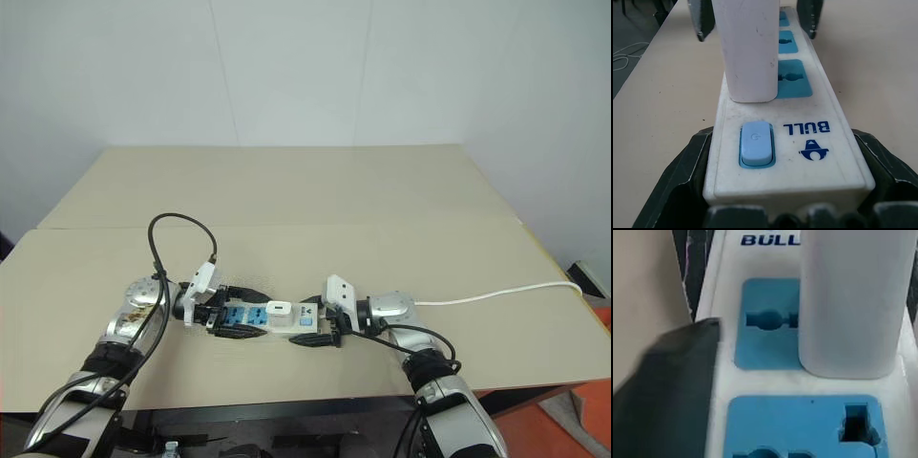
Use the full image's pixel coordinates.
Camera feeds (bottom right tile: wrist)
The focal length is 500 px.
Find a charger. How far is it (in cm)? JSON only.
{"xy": [856, 253], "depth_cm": 10.0}
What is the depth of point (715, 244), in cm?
16.2
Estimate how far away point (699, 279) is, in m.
0.180
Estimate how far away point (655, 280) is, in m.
0.205
